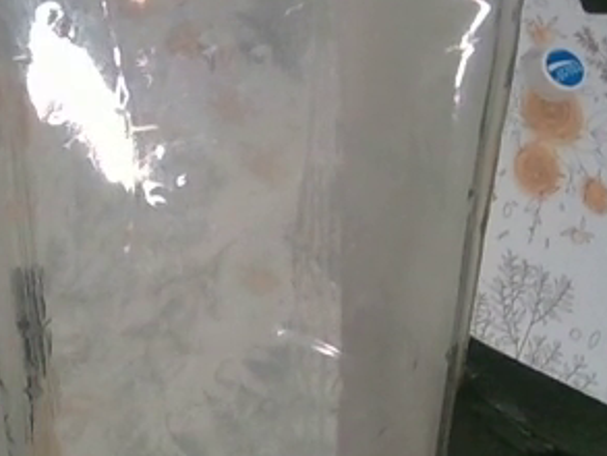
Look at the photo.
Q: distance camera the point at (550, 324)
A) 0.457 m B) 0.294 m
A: A
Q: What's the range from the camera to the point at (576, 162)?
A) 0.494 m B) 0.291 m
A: A
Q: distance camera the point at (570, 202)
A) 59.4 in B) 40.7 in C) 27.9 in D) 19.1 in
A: D
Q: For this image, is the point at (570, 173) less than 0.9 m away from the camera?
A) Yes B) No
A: A
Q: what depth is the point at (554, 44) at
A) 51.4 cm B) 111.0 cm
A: A
